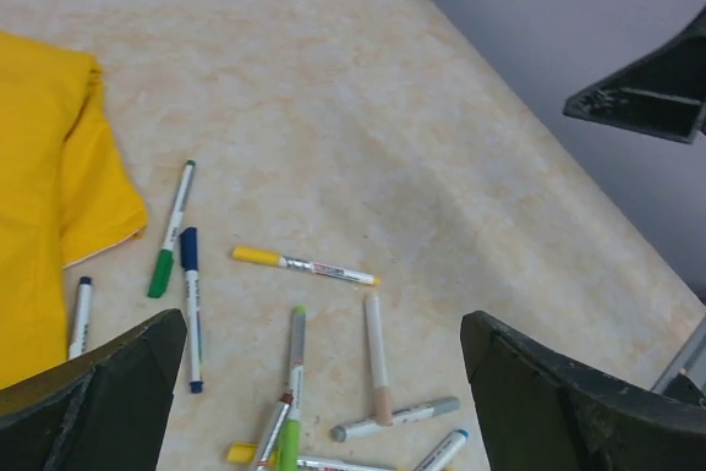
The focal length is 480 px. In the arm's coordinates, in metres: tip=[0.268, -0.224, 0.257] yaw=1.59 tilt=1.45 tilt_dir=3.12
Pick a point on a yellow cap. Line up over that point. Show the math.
Yellow cap: at (247, 255)
Going straight down, the gripper lands at: (221, 461)
Error right in the image ≈ 0.001 m
Error up in the image ≈ 0.168 m
Image right, in the arm's axes = (cos(yaw), sin(yaw)) = (cos(1.59), sin(1.59)) = (-0.019, 1.000)
Image up, in the arm's axes = (-sin(yaw), cos(yaw)) = (-1.000, -0.019)
Move = error right · image right + error up · image up = 0.001 · (-0.019, 1.000) + 0.168 · (-1.000, -0.019) = (-0.168, -0.002) m
Goal = tip + move = (0.268, -0.224) + (-0.168, -0.002) = (0.100, -0.226) m
Distance to move = √((-0.168)² + (-0.002)²) = 0.168 m
Lined up already (within 0.02 m)? 0.168 ≥ 0.02, so no
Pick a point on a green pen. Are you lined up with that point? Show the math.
Green pen: at (163, 268)
Going straight down, the gripper lands at: (221, 461)
Error right in the image ≈ -0.065 m
Error up in the image ≈ 0.139 m
Image right, in the arm's axes = (cos(yaw), sin(yaw)) = (cos(1.59), sin(1.59)) = (-0.019, 1.000)
Image up, in the arm's axes = (-sin(yaw), cos(yaw)) = (-1.000, -0.019)
Move = error right · image right + error up · image up = -0.065 · (-0.019, 1.000) + 0.139 · (-1.000, -0.019) = (-0.138, -0.068) m
Goal = tip + move = (0.268, -0.224) + (-0.138, -0.068) = (0.130, -0.292) m
Distance to move = √((-0.138)² + (-0.068)²) = 0.154 m
Lined up (within 0.02 m)? 0.154 ≥ 0.02, so no
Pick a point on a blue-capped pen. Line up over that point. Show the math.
Blue-capped pen: at (187, 237)
Going straight down, the gripper lands at: (221, 461)
Error right in the image ≈ -0.052 m
Error up in the image ≈ 0.172 m
Image right, in the arm's axes = (cos(yaw), sin(yaw)) = (cos(1.59), sin(1.59)) = (-0.019, 1.000)
Image up, in the arm's axes = (-sin(yaw), cos(yaw)) = (-1.000, -0.019)
Move = error right · image right + error up · image up = -0.052 · (-0.019, 1.000) + 0.172 · (-1.000, -0.019) = (-0.171, -0.055) m
Goal = tip + move = (0.268, -0.224) + (-0.171, -0.055) = (0.097, -0.279) m
Distance to move = √((-0.171)² + (-0.055)²) = 0.180 m
Lined up already (within 0.02 m)? 0.180 ≥ 0.02, so no
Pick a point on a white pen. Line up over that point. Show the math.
White pen: at (85, 301)
Going straight down, the gripper lands at: (221, 461)
Error right in the image ≈ -0.115 m
Error up in the image ≈ 0.100 m
Image right, in the arm's axes = (cos(yaw), sin(yaw)) = (cos(1.59), sin(1.59)) = (-0.019, 1.000)
Image up, in the arm's axes = (-sin(yaw), cos(yaw)) = (-1.000, -0.019)
Move = error right · image right + error up · image up = -0.115 · (-0.019, 1.000) + 0.100 · (-1.000, -0.019) = (-0.098, -0.117) m
Goal = tip + move = (0.268, -0.224) + (-0.098, -0.117) = (0.170, -0.341) m
Distance to move = √((-0.098)² + (-0.117)²) = 0.153 m
Lined up already (within 0.02 m)? 0.153 ≥ 0.02, so no
